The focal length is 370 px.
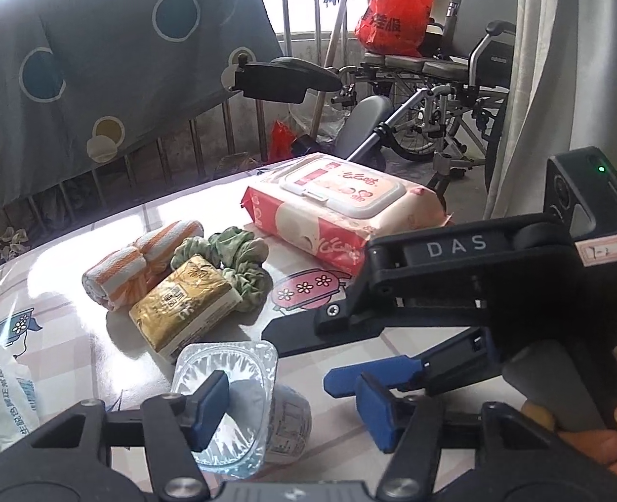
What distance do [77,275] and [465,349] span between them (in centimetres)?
36.9

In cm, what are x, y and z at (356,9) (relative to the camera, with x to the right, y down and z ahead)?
(23.6, -115.3, 148.4)

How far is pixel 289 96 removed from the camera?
1.063 m

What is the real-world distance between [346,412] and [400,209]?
177mm

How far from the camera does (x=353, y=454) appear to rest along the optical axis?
7.52 inches

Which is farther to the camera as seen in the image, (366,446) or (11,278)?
(11,278)

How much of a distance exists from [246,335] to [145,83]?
4.191ft

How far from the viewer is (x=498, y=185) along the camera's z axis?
987 mm

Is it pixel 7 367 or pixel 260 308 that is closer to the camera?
pixel 7 367

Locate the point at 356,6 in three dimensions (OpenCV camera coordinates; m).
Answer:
(0.236, -1.166, 1.476)

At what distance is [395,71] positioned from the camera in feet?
3.628

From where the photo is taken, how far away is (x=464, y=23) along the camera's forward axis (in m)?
1.228

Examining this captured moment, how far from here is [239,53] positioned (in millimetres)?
1314

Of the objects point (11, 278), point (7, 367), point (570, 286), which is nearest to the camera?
point (570, 286)

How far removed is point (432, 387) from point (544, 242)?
121mm

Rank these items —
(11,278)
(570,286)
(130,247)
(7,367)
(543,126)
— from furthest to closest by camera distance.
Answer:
(543,126), (11,278), (130,247), (7,367), (570,286)

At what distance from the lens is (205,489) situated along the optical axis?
2.21 inches

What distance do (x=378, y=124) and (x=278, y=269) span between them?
0.678 metres

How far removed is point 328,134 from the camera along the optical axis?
58.56 inches

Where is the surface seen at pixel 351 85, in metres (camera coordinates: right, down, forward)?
(0.155, -0.590, 1.229)

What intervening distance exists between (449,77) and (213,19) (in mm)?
883

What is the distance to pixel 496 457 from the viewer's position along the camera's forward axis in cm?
6.2

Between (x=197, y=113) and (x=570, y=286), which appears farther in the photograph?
(x=197, y=113)
